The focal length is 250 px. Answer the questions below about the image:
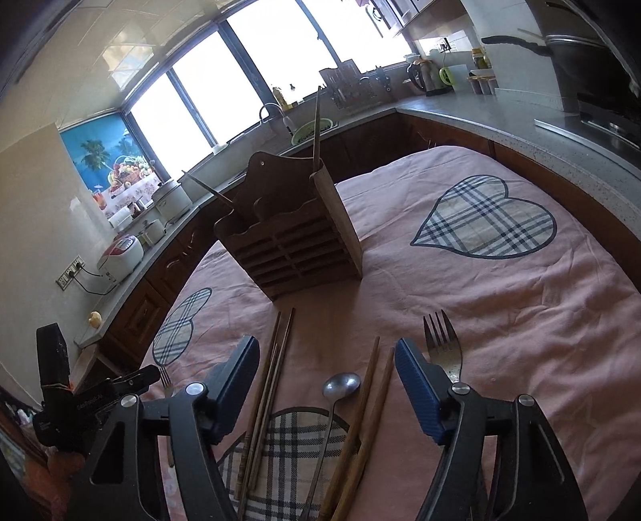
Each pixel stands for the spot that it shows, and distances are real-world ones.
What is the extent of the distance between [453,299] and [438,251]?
0.072m

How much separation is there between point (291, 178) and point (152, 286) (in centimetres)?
108.0

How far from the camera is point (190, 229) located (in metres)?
1.326

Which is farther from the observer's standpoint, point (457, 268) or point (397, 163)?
point (397, 163)

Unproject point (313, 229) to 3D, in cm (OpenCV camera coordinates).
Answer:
(-1.2, -4.6, 25.2)

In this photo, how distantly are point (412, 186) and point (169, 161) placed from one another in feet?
7.692

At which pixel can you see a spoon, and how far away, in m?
(341, 384), 0.191 m

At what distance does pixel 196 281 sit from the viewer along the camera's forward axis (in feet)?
1.754

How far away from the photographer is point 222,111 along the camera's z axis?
1.575 m

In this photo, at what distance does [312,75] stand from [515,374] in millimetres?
2018

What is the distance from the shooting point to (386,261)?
285 millimetres

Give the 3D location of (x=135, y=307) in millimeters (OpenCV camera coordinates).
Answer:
(-855, 150, 860)

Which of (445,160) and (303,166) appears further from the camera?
(445,160)

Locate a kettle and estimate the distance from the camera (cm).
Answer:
(421, 76), 92.8 cm

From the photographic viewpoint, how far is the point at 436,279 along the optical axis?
9.02 inches

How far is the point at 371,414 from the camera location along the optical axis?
0.525 feet

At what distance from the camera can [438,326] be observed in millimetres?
191

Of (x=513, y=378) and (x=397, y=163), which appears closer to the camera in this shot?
(x=513, y=378)

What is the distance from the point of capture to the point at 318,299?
0.290 metres
